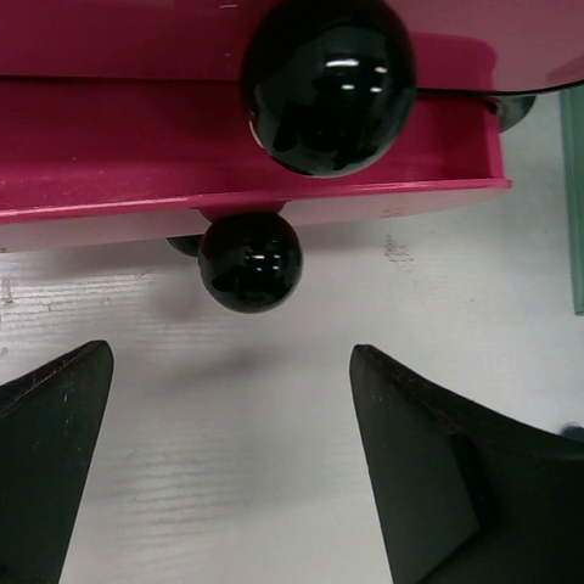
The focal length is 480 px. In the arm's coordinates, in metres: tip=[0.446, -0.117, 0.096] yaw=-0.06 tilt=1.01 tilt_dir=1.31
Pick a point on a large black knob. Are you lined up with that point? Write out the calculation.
Large black knob: at (330, 79)
Going straight down, the gripper lands at: (185, 351)
Error right in the image: about -0.009 m, ignoring height (the point only appears right of the landing spot because of the viewpoint)
Error up in the image: about 0.042 m
Image right, in the arm's axes = (cos(yaw), sin(yaw)) = (cos(-0.06), sin(-0.06)) = (0.998, -0.060)
Image up, in the arm's axes = (-sin(yaw), cos(yaw)) = (0.060, 0.998)
Move = error right * image right + error up * image up = -0.009 * (0.998, -0.060) + 0.042 * (0.060, 0.998) = (-0.006, 0.042) m
Goal = tip + move = (0.446, -0.117) + (-0.006, 0.042) = (0.440, -0.075) m
Distance to move = sqrt((-0.006)^2 + 0.042^2) = 0.042 m
Lined up (within 0.02 m)? 0.042 >= 0.02, so no
